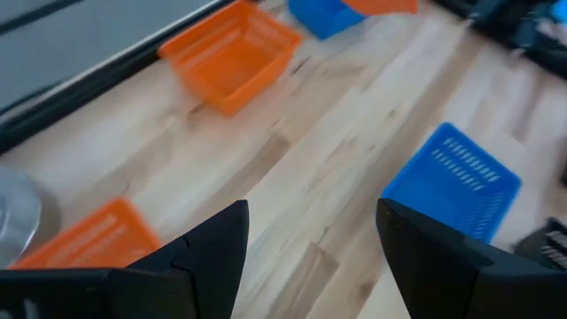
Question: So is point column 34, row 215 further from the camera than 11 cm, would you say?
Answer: yes

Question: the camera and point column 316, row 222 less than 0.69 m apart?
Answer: yes

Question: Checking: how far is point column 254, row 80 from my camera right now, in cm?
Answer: 35.6 cm

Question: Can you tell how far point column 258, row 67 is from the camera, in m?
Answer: 0.414 m

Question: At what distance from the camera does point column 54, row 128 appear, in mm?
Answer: 334 mm

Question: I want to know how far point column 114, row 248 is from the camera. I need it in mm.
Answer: 289 mm

